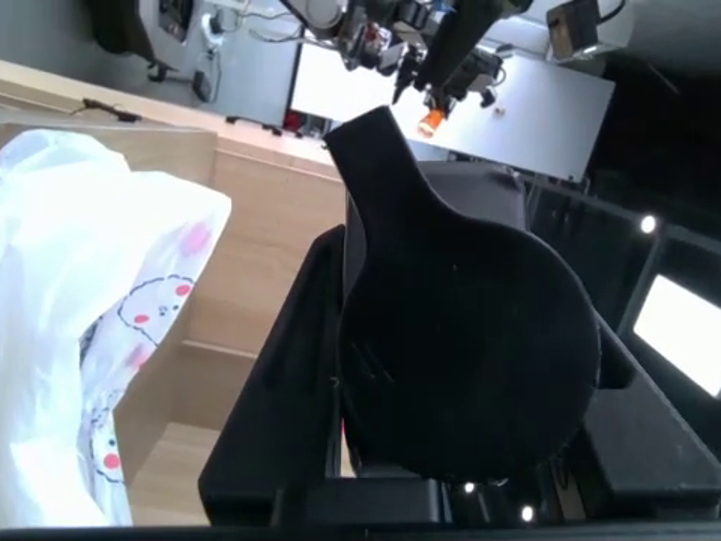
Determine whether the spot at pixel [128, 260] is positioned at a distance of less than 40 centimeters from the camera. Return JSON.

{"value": true}

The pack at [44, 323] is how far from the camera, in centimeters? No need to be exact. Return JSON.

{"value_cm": 23}

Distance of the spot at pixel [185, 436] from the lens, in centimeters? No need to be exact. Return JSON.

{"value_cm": 77}

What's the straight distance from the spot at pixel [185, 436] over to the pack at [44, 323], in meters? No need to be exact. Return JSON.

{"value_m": 0.61}

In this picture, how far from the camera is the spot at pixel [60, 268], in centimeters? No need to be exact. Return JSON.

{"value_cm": 24}

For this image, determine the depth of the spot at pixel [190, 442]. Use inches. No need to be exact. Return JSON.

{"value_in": 30}

